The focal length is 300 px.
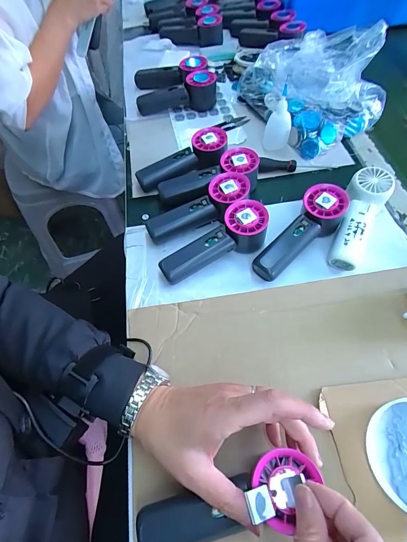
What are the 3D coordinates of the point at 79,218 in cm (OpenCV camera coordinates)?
(-56.9, -24.0, 138.4)

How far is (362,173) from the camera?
1.407 feet

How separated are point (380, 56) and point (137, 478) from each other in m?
1.098

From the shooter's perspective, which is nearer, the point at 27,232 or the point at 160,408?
the point at 160,408

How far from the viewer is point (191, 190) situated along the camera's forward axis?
0.457m

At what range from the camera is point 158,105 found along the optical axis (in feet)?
2.020

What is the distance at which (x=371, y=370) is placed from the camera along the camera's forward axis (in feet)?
1.105

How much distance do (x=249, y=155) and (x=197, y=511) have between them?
43.5cm

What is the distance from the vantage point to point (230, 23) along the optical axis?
761 millimetres

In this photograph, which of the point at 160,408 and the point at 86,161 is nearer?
the point at 160,408

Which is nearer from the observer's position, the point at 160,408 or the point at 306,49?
the point at 160,408

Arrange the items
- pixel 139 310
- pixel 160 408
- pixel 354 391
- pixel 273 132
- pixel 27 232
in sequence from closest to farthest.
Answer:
pixel 160 408 < pixel 354 391 < pixel 139 310 < pixel 273 132 < pixel 27 232

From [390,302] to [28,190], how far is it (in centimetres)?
95.4

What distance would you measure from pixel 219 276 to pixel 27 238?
53.20 inches

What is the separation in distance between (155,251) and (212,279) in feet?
0.308

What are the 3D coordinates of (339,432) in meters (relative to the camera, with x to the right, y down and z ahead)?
(0.139, 0.165, 0.311)

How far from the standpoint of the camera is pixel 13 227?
4.655ft

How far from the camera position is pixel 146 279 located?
411mm

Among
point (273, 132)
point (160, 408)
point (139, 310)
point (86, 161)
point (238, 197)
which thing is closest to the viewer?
point (160, 408)

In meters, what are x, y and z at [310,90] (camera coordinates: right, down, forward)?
(0.188, -0.317, 0.527)

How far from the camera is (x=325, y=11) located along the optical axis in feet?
2.438

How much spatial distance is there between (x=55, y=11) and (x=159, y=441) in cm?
80.7

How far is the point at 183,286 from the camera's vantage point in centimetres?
40.0
